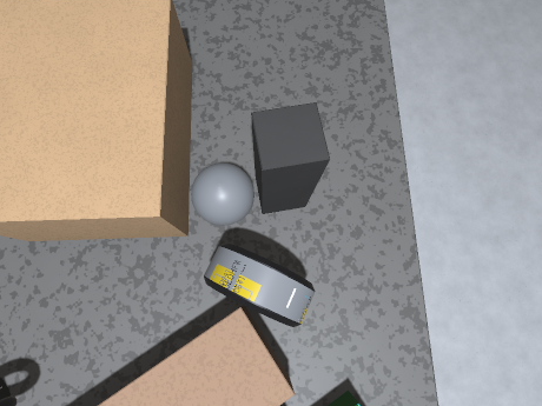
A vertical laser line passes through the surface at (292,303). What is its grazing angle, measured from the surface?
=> 49 deg
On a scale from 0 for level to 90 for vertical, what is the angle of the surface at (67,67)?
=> 0 deg
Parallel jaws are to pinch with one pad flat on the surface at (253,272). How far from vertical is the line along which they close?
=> 8 deg
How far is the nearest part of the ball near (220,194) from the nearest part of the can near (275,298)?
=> 0.8in
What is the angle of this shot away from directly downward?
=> 15 deg
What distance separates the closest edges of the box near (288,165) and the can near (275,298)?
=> 1.7in
